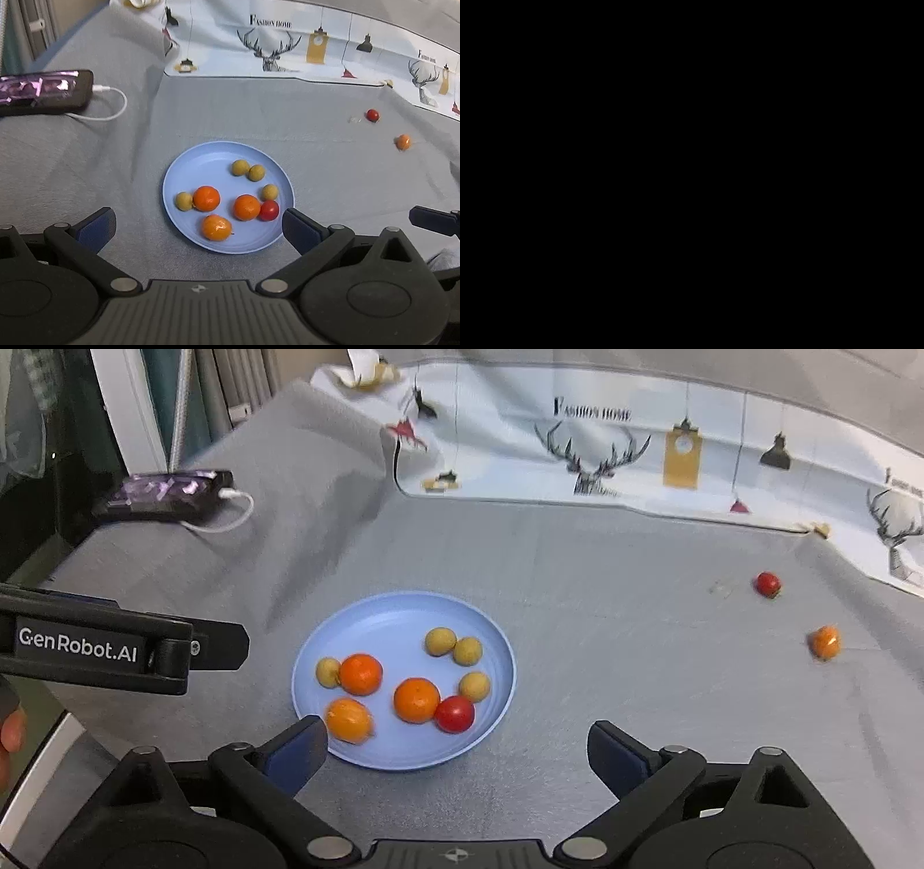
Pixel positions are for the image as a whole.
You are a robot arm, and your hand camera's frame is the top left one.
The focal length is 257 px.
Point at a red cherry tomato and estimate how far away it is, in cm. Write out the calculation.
Pixel: (269, 210)
Edges: (267, 221), (272, 200)
Apparent size = sqrt((272 - 267)^2 + (221 - 200)^2) = 22 px
True size: about 3.1 cm
Distance from the camera = focal length * true size / apparent size = 257 * 3.1 / 22 = 36.2 cm
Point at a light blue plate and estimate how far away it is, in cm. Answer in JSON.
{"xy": [208, 156], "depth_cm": 42.8}
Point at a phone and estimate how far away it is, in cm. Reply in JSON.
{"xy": [38, 93], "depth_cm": 26.6}
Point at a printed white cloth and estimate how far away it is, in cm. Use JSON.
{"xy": [311, 49], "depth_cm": 67.5}
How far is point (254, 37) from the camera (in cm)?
66.1
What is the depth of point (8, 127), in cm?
23.1
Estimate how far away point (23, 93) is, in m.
0.261
